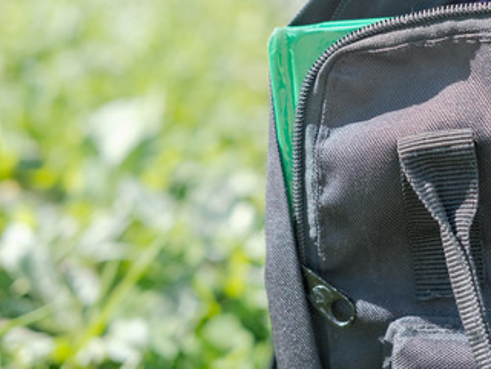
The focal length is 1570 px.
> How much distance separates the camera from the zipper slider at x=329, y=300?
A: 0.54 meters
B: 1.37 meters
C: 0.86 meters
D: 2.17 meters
A
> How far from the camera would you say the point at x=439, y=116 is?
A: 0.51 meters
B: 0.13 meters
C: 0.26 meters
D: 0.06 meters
A
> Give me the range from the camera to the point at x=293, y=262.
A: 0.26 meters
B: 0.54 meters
B
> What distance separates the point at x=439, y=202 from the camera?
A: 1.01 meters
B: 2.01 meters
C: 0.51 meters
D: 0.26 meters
C
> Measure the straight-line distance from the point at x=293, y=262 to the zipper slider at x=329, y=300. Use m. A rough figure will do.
0.02 meters
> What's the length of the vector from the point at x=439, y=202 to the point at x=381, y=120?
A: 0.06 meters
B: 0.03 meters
B
